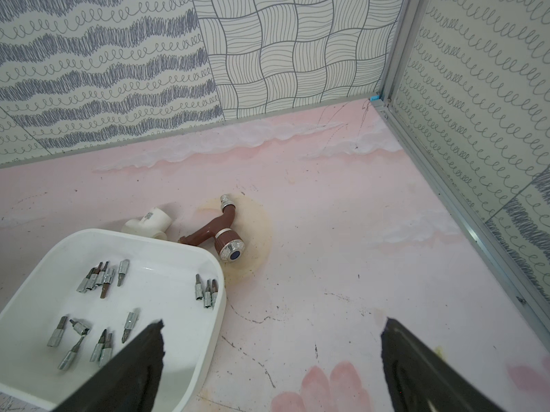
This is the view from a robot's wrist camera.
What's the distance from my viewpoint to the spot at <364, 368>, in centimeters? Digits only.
26.4
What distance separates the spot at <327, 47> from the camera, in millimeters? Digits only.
472
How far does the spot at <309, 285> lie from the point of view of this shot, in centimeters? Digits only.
31.6
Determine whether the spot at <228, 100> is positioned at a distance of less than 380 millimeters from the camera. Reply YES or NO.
NO
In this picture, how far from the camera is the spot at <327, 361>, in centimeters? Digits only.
27.0
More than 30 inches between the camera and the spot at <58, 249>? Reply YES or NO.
NO
